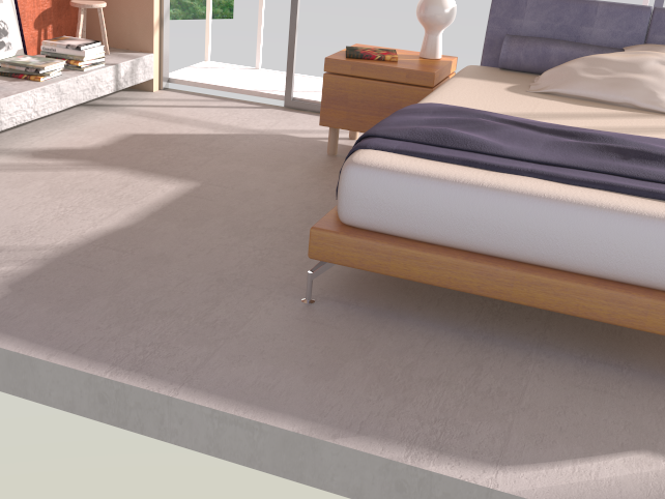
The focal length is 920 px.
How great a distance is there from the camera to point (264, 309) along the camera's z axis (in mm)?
3446

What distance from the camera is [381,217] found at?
11.0 ft

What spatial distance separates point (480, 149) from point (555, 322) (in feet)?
2.36

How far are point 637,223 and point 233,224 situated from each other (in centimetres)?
186

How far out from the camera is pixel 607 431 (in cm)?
287

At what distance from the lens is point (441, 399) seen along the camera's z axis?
2.96 metres

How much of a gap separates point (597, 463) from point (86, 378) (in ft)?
5.21

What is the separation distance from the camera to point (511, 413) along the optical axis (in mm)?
2914

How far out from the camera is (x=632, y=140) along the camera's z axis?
3.72 metres

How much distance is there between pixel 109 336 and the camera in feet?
10.3

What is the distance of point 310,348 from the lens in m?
3.19

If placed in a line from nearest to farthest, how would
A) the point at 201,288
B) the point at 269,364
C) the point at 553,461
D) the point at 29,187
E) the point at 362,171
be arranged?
the point at 553,461
the point at 269,364
the point at 362,171
the point at 201,288
the point at 29,187

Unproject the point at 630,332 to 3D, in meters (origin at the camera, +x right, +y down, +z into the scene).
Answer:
(1.12, 0.32, 3.54)

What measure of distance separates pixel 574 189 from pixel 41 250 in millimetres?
2121

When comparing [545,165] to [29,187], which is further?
[29,187]

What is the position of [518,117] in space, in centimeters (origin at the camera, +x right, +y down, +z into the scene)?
(80, -57, 409)

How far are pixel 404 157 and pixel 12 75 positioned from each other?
3021mm

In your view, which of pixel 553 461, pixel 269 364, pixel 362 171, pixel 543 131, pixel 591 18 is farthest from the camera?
pixel 591 18

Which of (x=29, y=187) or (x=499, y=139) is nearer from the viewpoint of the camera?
(x=499, y=139)

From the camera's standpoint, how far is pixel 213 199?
4.53 m

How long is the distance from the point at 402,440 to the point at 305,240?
5.16ft

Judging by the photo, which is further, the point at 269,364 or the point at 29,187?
the point at 29,187

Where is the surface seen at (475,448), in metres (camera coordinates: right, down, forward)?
(0.42, 0.59, 2.71)
